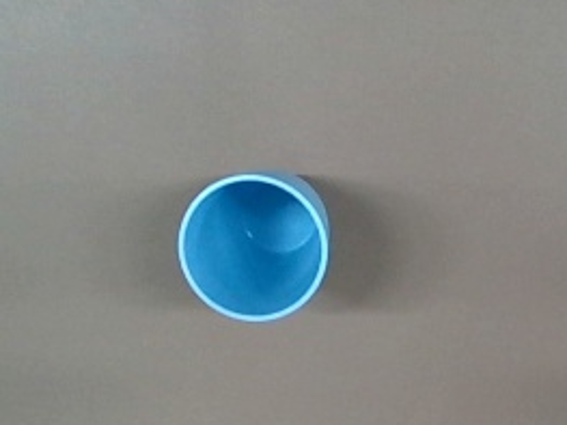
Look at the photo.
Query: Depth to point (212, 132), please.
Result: 54.5 centimeters
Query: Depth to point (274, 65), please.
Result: 53.3 centimeters
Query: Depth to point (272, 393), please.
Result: 56.9 centimeters
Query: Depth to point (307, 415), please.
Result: 56.9 centimeters
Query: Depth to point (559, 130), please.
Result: 51.4 centimeters
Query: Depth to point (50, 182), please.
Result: 56.6 centimeters
